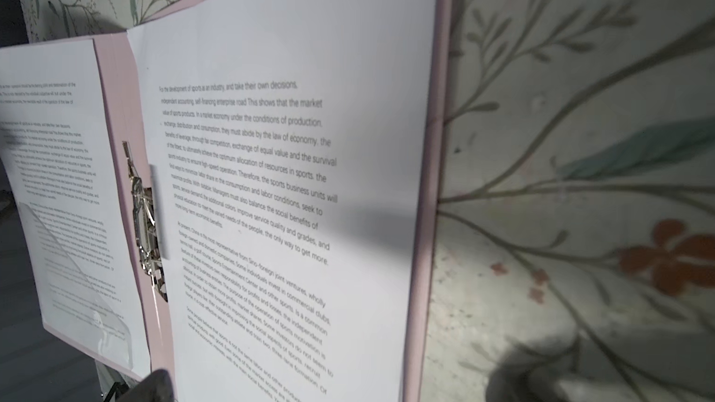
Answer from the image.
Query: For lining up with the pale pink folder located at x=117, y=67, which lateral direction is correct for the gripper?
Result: Left
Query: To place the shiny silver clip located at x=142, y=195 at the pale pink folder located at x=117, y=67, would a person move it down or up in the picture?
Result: Up
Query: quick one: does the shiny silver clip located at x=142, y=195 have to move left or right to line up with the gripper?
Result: Right
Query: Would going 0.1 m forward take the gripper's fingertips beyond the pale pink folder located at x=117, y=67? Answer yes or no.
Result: No
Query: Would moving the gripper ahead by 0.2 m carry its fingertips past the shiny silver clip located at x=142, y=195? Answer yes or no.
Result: Yes
